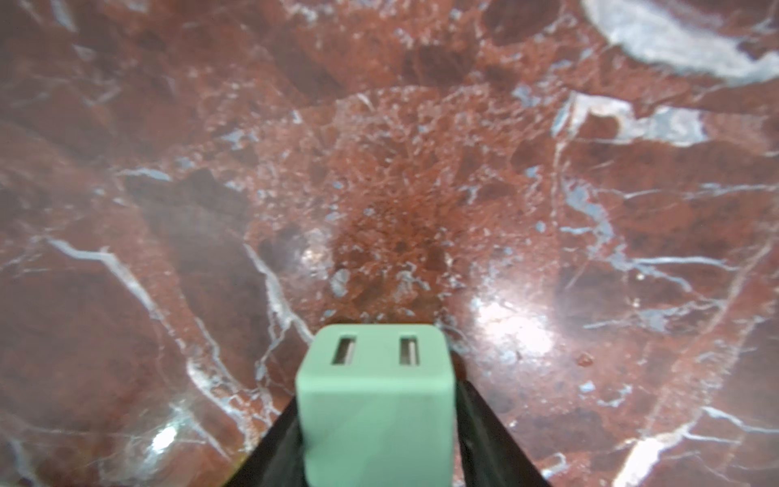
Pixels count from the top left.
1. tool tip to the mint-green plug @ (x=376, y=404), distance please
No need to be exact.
The mint-green plug @ (x=376, y=404) is 3 cm away.
